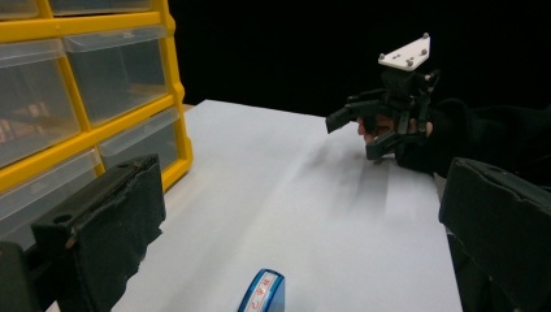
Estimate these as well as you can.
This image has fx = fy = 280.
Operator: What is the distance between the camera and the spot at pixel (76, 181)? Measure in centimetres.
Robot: 26 centimetres
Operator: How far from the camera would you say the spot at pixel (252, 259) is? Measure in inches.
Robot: 11 inches
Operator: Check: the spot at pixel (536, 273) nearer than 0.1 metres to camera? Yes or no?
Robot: yes
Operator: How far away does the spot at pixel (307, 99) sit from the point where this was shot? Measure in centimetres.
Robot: 72 centimetres
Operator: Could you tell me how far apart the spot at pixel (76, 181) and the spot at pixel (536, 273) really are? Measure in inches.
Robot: 12 inches
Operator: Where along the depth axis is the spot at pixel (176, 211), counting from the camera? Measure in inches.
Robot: 14 inches
